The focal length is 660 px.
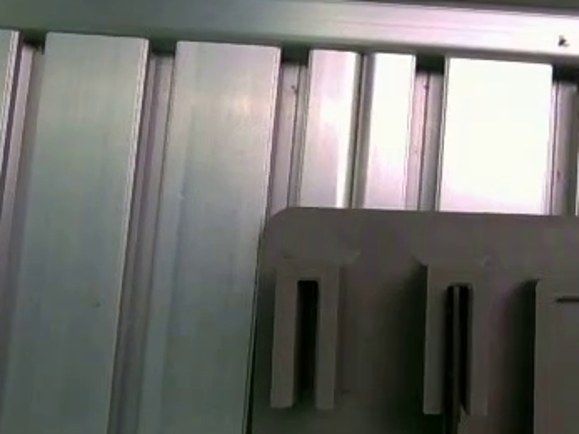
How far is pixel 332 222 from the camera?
0.18 meters

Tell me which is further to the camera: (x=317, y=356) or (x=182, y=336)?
(x=182, y=336)

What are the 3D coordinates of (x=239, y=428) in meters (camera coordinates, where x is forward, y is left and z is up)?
(0.185, 0.013, -0.058)

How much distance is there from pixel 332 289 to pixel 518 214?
0.06 m

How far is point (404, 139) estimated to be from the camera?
184 millimetres

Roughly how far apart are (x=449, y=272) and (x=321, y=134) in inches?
2.11

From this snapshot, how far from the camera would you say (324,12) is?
0.616 feet

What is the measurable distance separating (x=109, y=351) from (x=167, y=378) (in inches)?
0.70

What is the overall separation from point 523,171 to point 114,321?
121 millimetres

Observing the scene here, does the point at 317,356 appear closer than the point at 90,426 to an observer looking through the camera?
Yes

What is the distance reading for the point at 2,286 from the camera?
0.641 ft

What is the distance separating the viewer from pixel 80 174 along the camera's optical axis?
0.19 meters

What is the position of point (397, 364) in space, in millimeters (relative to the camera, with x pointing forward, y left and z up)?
(176, -29, -40)

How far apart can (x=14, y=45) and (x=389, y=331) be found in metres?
0.13

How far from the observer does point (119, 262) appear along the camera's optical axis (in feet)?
0.63

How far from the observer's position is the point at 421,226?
17.7cm

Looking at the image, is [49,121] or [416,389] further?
[49,121]

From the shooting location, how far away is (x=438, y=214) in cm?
17.6

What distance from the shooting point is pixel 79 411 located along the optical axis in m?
0.19

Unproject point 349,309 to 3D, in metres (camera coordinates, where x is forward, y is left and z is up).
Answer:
(0.178, -0.016, -0.025)

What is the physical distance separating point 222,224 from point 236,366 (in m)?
0.04
